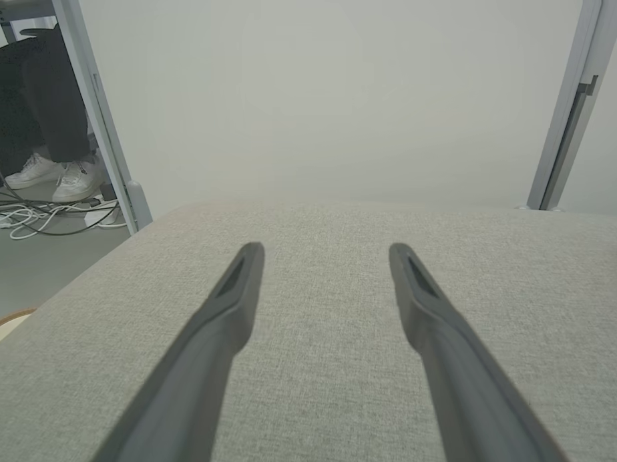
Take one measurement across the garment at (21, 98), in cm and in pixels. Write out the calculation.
Physical size ≈ 41.0 cm
Edge pixels: (5, 46), (37, 148)
Size in the image = √((37 - 5)² + (148 - 46)²) = 107 px
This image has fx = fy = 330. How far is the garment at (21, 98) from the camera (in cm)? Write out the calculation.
Depth = focal length · physical size / size in the image = 330 · 41.0 / 107 = 126.4 cm
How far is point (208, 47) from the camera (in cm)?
65.1
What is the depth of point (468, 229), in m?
0.37
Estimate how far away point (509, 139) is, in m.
0.64
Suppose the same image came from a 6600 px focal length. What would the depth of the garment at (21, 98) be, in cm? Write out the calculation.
Depth = focal length · physical size / size in the image = 6600 · 41.0 / 107 = 2529.0 cm
